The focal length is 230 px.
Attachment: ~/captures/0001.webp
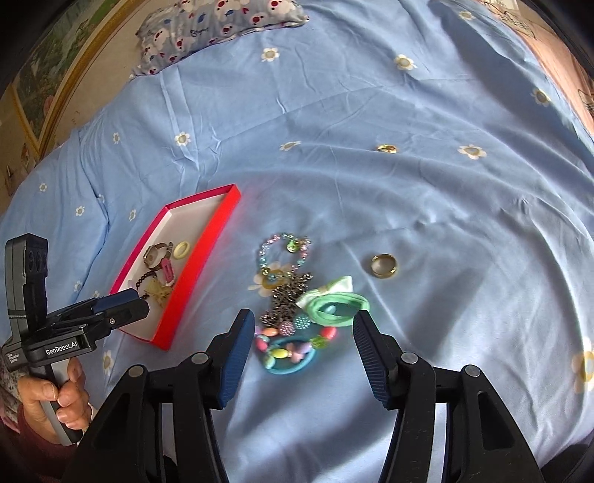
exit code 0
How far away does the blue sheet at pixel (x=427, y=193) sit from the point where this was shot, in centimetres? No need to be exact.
Approximately 22 cm.
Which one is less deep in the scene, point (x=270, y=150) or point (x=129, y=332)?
Point (x=129, y=332) is nearer.
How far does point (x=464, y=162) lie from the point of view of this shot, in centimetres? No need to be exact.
23 cm or so.
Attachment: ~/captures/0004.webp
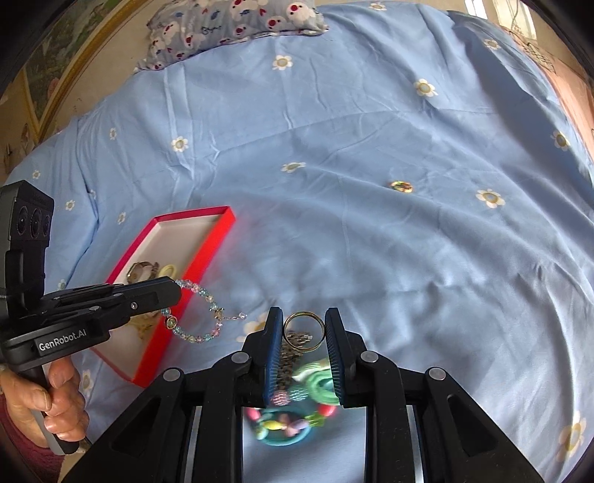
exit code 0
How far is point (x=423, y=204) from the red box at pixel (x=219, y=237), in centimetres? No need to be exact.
Approximately 27 cm.
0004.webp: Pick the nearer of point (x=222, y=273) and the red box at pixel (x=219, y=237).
It looks like point (x=222, y=273) is nearer.
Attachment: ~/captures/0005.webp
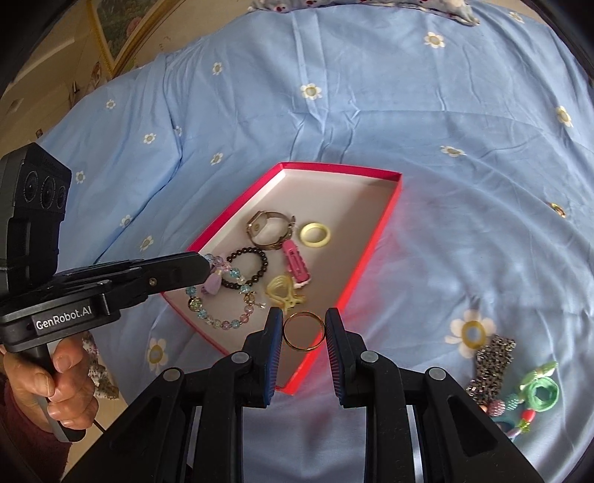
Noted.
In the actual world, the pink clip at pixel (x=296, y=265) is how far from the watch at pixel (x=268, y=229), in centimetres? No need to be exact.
It's about 9 cm.
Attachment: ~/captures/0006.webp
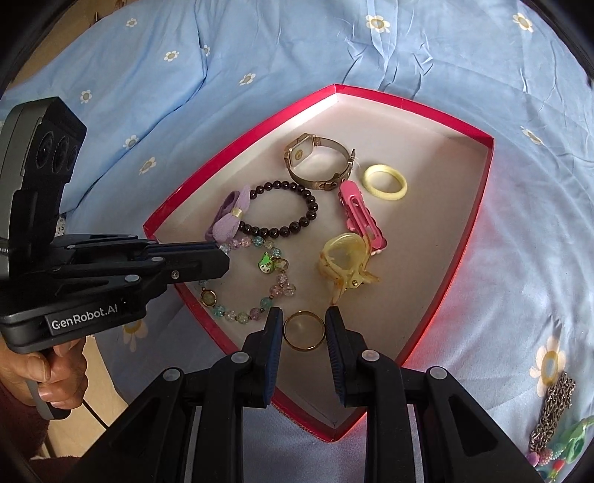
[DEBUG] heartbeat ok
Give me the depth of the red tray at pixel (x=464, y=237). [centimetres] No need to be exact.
About 11 cm.
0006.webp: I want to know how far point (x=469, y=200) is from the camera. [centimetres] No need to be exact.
Somewhere near 15 cm.
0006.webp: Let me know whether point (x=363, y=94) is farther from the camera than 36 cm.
no
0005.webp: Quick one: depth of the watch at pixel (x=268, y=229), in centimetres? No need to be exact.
Somewhere near 30 cm.
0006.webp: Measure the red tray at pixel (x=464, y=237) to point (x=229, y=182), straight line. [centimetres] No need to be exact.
20 cm or so.
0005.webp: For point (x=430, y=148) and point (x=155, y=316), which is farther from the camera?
Point (x=430, y=148) is further.
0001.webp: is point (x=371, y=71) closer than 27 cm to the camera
no
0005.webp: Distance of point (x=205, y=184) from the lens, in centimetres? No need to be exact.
Estimated at 51 cm.
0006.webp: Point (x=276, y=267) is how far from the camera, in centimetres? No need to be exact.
Somewhere near 15 cm.
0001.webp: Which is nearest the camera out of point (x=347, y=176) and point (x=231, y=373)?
Point (x=231, y=373) is nearer the lens.
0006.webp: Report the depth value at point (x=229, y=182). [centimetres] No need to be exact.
Estimated at 21 cm.
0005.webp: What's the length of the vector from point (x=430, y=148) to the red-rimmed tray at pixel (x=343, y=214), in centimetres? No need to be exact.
Roughly 22 cm.
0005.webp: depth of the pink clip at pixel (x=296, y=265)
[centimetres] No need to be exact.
24 cm or so.
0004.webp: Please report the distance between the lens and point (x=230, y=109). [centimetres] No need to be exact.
The camera is 46 cm from point (x=230, y=109).
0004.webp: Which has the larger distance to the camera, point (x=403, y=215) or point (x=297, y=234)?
That would be point (x=297, y=234).
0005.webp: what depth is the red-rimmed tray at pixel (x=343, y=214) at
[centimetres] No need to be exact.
The red-rimmed tray at pixel (x=343, y=214) sits about 28 cm away.
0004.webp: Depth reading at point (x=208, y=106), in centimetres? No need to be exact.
Close to 45 cm.
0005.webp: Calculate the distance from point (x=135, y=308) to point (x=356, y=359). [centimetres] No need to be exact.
36 cm or so.
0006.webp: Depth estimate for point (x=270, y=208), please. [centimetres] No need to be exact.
Roughly 18 cm from the viewpoint.
